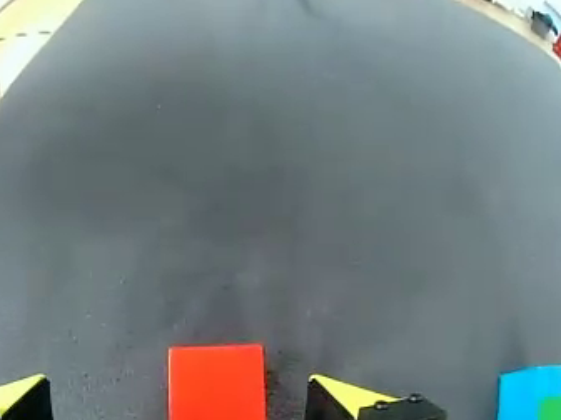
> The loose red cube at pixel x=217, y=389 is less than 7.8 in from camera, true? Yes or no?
yes
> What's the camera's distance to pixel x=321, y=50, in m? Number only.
0.248
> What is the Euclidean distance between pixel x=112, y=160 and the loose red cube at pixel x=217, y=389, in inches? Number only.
5.1
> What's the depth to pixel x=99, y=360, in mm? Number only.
118
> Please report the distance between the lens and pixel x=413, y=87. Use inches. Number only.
9.7
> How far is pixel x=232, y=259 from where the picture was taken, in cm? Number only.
15.1
